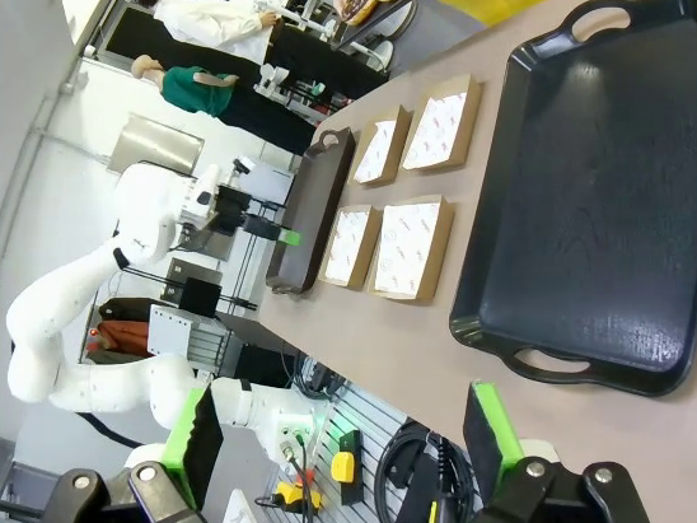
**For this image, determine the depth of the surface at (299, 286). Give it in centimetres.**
96.5 centimetres.

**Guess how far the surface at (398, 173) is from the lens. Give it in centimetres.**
77.8 centimetres.

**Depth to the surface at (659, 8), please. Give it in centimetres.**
35.0 centimetres.

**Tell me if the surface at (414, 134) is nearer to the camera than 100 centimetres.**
Yes.

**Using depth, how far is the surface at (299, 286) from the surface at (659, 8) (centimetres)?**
81.3 centimetres.

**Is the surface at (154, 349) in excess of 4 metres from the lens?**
No.

